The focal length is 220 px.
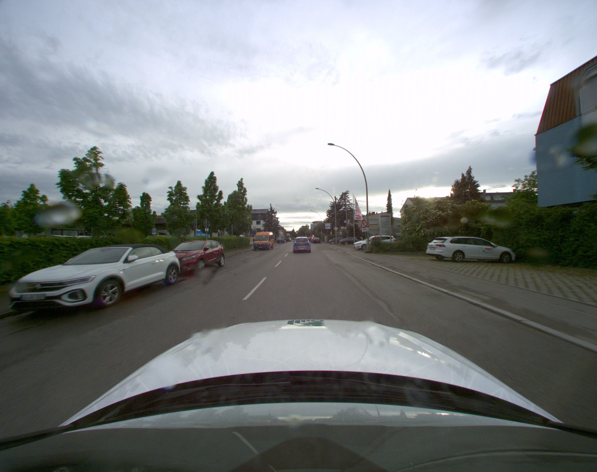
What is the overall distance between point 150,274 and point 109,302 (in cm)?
151

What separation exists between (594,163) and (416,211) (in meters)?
15.3

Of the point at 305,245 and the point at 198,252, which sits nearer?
the point at 198,252

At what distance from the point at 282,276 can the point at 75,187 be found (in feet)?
33.8

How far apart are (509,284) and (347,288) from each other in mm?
4618

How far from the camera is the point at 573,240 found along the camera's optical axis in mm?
10398

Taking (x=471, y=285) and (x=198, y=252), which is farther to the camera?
(x=198, y=252)

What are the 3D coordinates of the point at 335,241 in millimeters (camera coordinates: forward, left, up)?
(48099, -7133, -1458)

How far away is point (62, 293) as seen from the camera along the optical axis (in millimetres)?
4809

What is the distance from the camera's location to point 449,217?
59.4 ft

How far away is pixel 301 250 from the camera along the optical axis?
2115 cm

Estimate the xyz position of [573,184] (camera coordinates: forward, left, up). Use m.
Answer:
(12.99, -15.74, 2.90)

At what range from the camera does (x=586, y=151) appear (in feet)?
27.9

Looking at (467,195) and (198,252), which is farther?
(467,195)

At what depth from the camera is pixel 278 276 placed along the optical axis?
8.82 meters

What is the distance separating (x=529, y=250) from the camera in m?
12.3

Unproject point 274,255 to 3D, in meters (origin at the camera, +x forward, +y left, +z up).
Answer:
(19.24, 2.40, -1.76)

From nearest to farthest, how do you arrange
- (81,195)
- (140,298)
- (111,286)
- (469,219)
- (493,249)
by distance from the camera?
(111,286) < (140,298) < (81,195) < (493,249) < (469,219)

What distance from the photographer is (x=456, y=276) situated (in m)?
7.70

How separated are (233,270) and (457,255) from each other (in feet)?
39.8

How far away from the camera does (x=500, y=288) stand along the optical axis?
5968mm

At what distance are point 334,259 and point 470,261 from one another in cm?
752

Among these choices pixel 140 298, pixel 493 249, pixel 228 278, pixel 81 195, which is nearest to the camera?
pixel 140 298
